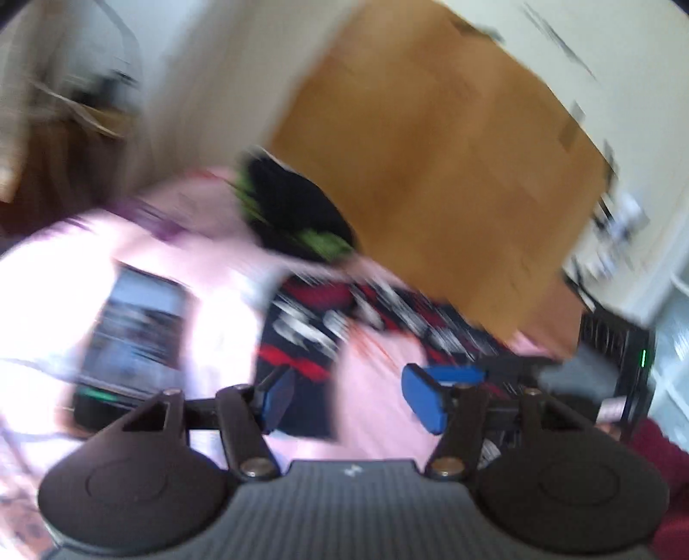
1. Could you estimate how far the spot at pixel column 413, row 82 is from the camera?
About 54 centimeters
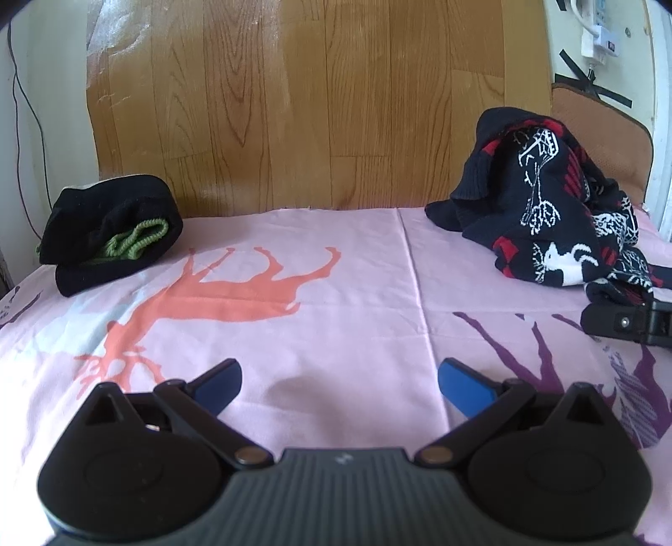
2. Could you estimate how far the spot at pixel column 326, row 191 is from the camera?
About 41 centimeters
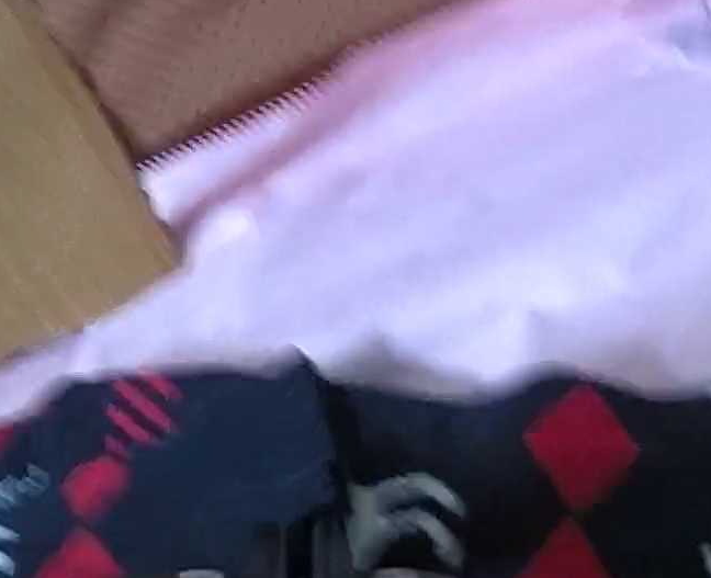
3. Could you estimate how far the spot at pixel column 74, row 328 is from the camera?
About 23 centimeters
